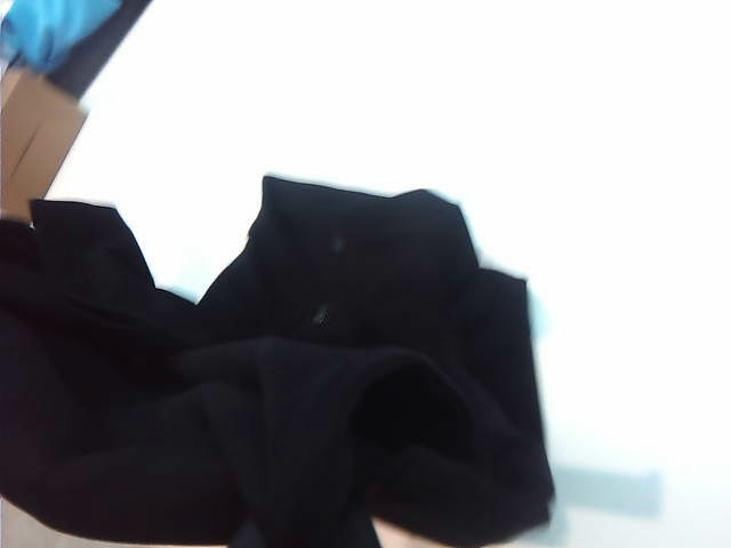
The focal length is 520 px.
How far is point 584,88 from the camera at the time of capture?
1.096 ft

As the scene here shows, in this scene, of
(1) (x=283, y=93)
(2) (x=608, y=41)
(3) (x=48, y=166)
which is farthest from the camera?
(3) (x=48, y=166)

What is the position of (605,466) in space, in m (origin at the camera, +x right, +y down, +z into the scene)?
(0.116, 0.096, 0.259)

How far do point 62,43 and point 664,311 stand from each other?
0.839 metres

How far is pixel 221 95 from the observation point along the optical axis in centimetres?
56.1

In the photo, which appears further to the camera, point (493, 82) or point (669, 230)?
point (493, 82)

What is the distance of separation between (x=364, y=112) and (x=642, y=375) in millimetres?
289

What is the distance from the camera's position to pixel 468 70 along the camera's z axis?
0.391 meters

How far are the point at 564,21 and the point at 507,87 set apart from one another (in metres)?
0.059

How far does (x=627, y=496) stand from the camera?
250 millimetres

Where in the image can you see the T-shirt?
(297, 401)

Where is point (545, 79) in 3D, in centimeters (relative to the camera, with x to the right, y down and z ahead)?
(11.7, -13.0, 35.2)

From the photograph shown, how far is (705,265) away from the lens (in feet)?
0.870

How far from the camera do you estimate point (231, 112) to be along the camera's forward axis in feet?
1.774

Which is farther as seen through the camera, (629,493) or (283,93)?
(283,93)

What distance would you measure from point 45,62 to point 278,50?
1.474 ft

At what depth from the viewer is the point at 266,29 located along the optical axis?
55.8 centimetres

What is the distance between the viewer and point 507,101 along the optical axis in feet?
1.188
